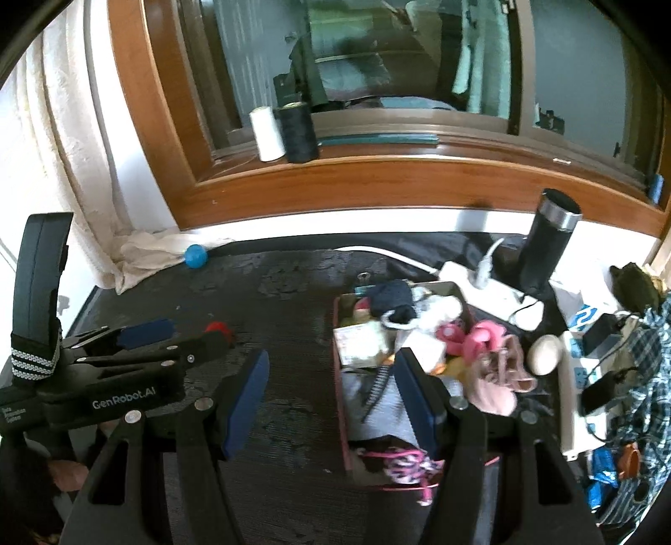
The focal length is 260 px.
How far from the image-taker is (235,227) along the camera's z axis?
21.85 inches

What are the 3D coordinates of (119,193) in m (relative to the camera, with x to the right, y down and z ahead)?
(-0.563, -0.247, 0.481)

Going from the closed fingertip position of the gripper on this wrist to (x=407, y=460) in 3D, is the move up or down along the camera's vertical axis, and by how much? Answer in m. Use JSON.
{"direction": "down", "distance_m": 0.125}

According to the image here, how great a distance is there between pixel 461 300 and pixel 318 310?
21.8 centimetres

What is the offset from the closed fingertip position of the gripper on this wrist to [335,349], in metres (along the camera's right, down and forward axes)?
(0.005, 0.036, 0.163)

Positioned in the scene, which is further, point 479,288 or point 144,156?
point 144,156

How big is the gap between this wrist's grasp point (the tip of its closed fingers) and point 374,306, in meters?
0.158

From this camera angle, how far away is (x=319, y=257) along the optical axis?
18.94 inches

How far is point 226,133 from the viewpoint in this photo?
1.649 ft

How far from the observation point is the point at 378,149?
0.419m

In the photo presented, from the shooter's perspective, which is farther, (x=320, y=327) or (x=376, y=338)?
(x=320, y=327)

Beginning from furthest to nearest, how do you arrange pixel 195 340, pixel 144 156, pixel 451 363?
pixel 144 156 > pixel 451 363 > pixel 195 340

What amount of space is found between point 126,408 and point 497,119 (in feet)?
2.370

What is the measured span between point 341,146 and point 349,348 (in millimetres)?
377

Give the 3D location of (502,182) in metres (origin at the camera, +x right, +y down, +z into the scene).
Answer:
(0.338, -0.202, 0.392)

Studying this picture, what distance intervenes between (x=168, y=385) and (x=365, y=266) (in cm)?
39.3

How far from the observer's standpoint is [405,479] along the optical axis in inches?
7.08

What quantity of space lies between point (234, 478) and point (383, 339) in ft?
0.846

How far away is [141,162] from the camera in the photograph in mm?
428

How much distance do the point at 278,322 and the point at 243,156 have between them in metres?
0.374

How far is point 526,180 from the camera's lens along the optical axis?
14.60 inches

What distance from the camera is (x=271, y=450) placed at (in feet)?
0.875

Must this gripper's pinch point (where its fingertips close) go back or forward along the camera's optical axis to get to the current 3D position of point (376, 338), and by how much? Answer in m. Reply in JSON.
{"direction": "forward", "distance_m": 0.139}

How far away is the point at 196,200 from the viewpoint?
0.495m

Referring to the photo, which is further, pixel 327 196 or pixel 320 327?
pixel 327 196

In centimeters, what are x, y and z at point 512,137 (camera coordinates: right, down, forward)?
(40.2, -32.7, 38.9)

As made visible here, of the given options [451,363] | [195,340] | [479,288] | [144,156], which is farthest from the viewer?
[144,156]
